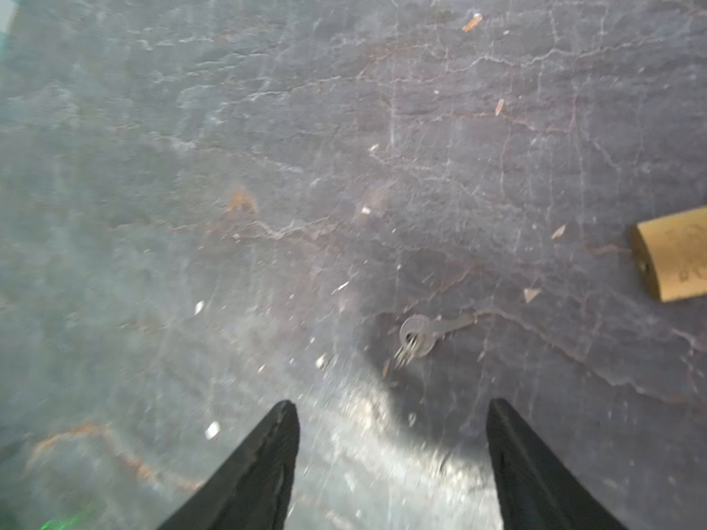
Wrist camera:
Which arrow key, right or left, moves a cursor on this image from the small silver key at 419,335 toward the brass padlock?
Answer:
right
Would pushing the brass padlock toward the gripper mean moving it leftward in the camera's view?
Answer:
yes
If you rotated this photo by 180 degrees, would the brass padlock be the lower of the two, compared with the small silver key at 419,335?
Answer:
yes
